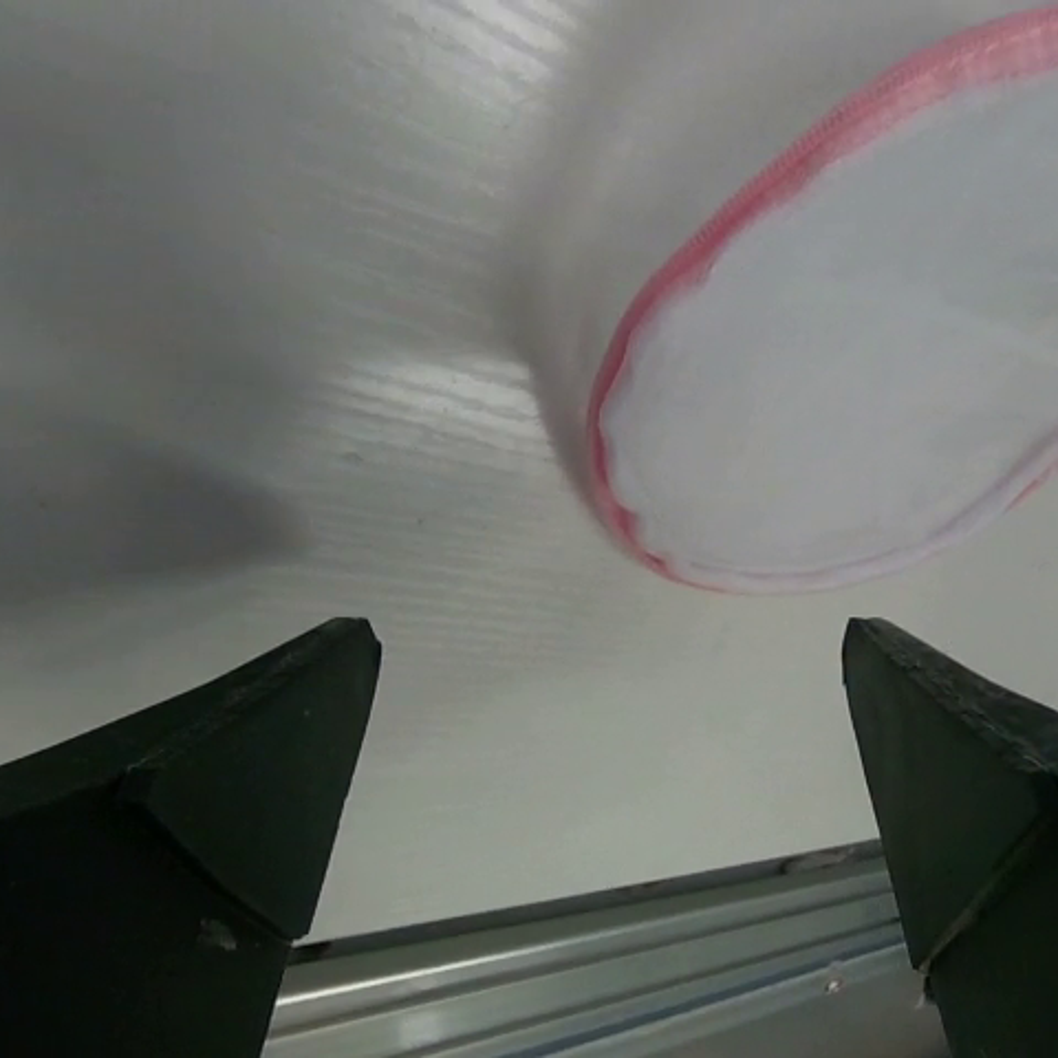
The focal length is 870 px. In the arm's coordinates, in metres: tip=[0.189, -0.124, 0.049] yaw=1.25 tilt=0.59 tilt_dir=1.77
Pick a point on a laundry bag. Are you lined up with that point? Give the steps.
Laundry bag: pixel (882, 247)
Spot straight below the gripper: (510, 520)
Error right in the image ≈ 0.091 m
Error up in the image ≈ 0.043 m
Image right, in the arm's axes = (cos(yaw), sin(yaw)) = (cos(1.25), sin(1.25)) = (0.315, 0.949)
Image up, in the arm's axes = (-sin(yaw), cos(yaw)) = (-0.949, 0.315)
Move = error right × image right + error up × image up = 0.091 × (0.315, 0.949) + 0.043 × (-0.949, 0.315) = (-0.012, 0.100) m
Target = tip + move = (0.189, -0.124) + (-0.012, 0.100) = (0.177, -0.024) m
Distance to move = √((-0.012)² + 0.100²) = 0.101 m
Lined up (within 0.02 m)? 0.101 ≥ 0.02, so no
